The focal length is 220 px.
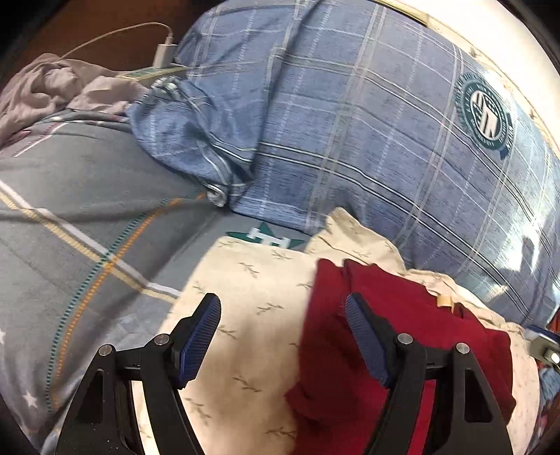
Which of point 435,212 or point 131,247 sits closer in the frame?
point 131,247

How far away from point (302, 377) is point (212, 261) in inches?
6.09

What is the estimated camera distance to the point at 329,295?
18.4cm

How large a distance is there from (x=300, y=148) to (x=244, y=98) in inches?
4.30

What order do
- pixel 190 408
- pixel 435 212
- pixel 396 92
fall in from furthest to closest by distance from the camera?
pixel 435 212
pixel 396 92
pixel 190 408

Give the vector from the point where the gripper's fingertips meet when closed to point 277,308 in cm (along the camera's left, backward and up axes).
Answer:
(0.4, -6.9, -3.3)

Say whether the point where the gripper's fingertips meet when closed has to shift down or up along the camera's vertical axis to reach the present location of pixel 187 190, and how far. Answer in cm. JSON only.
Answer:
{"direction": "up", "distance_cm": 9.2}

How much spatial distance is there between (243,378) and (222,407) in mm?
31

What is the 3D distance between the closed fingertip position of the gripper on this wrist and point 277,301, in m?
0.080

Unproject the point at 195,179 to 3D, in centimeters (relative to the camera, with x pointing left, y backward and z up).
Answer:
(11.1, -25.8, 7.5)

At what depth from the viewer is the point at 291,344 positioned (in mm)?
173

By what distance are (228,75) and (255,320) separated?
1.078 ft

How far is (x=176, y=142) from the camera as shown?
0.223 meters

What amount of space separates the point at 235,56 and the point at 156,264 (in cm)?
31.5

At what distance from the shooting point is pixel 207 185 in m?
0.271

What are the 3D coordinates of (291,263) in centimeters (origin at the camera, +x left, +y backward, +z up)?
(-1.1, -24.7, -3.0)

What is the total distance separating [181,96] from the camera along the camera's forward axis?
0.762 ft

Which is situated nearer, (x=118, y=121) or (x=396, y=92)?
(x=118, y=121)

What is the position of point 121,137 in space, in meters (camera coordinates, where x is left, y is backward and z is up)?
(0.183, -0.178, 0.115)

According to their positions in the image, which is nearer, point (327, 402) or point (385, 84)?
point (327, 402)

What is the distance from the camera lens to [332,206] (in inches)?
11.63

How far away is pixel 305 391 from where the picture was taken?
129 millimetres

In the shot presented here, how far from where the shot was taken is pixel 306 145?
0.273 meters

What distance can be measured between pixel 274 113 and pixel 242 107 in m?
0.045

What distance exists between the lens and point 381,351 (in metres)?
0.066

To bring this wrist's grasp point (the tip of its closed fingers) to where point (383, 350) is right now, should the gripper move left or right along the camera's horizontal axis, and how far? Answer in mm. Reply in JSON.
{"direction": "right", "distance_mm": 38}

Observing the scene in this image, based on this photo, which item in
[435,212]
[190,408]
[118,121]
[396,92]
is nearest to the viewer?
[190,408]
